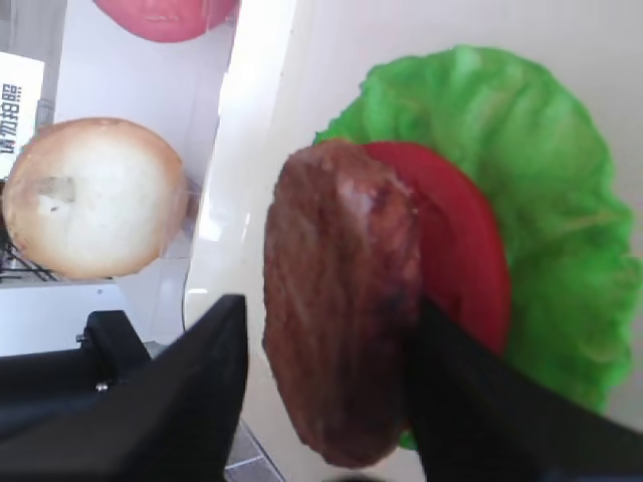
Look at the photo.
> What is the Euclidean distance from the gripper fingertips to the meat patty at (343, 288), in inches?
1 inch
